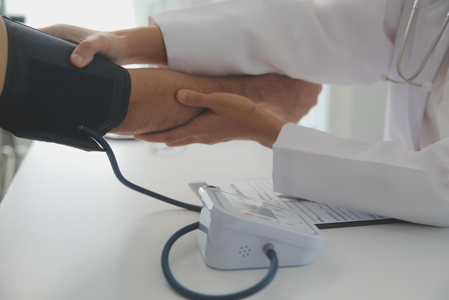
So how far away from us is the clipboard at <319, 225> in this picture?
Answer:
~55.6 cm
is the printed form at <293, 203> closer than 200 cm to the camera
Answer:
yes
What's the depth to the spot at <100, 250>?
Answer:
~49.9 cm
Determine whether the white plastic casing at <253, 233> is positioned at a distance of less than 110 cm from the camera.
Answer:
yes
